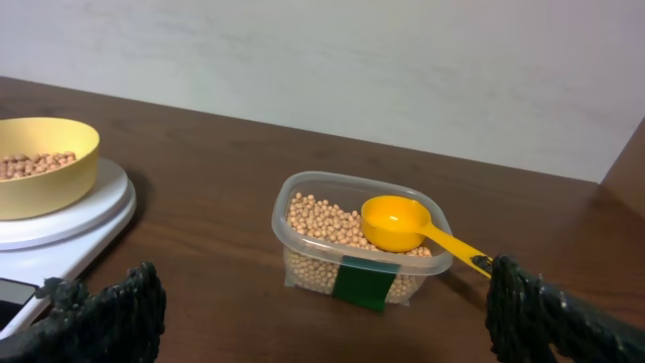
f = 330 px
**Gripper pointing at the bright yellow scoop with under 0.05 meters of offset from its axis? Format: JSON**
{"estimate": false}

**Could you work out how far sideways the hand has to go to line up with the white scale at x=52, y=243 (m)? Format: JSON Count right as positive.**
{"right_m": -0.224}

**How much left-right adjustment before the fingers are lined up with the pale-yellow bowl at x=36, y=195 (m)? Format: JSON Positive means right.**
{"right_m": -0.221}

